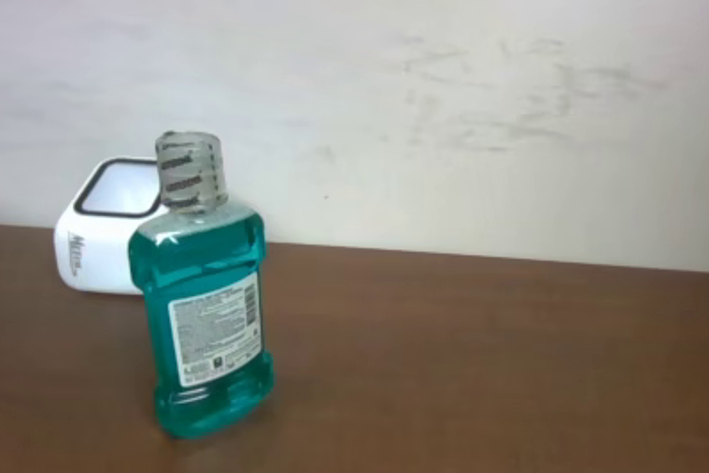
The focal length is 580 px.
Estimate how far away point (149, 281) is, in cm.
29.9
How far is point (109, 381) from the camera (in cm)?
40.1
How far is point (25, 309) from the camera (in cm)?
47.9
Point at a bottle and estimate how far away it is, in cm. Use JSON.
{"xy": [197, 248], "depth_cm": 30.5}
